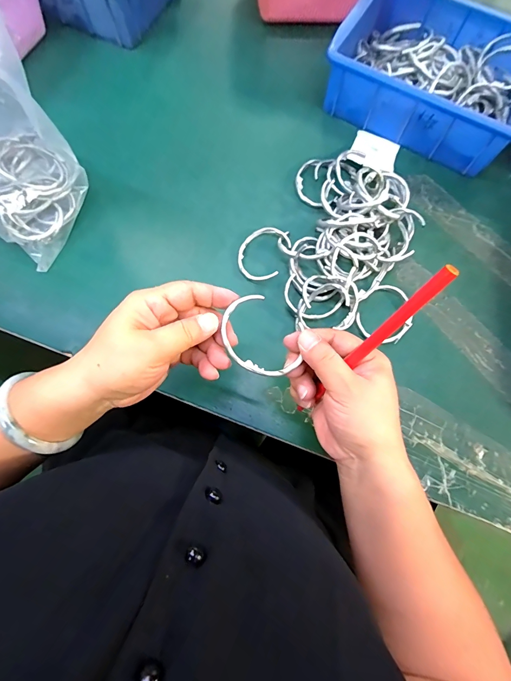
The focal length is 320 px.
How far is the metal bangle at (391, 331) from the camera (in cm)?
35.8
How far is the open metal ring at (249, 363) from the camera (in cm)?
24.7
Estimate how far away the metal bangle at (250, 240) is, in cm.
37.3
